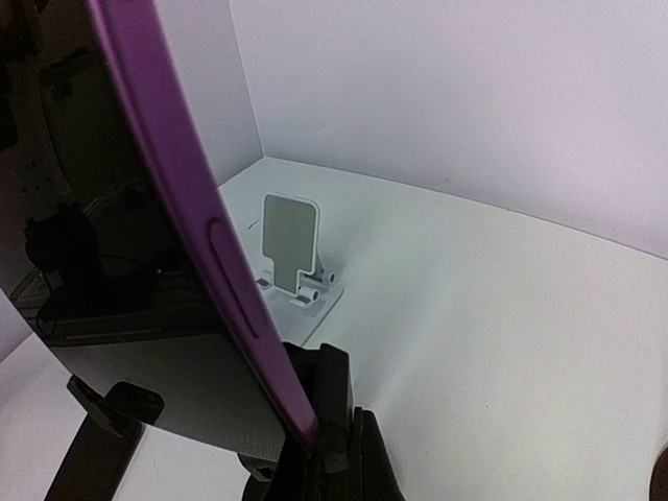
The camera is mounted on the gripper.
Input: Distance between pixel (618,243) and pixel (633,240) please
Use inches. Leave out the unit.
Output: 0.9
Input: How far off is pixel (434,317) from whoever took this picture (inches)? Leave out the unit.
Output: 13.6
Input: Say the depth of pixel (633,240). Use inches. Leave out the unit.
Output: 15.1
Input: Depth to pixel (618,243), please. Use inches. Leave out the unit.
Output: 15.7
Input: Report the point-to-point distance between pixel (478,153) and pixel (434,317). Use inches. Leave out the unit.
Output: 10.4
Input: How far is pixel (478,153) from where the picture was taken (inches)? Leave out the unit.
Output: 18.5
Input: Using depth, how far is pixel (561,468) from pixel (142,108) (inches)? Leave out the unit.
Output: 12.8
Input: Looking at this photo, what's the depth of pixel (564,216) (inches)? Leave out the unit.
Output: 17.3
